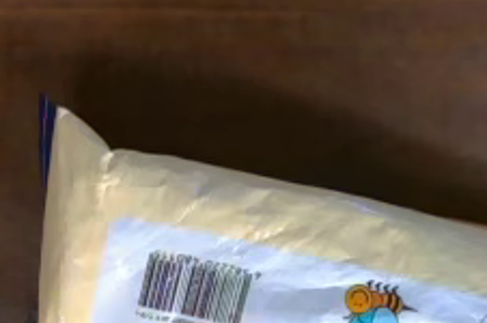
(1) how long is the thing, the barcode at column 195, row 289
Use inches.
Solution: 0.9 in
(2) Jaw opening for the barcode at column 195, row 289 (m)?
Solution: 0.014 m
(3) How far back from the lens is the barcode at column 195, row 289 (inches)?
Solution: 6.5 in
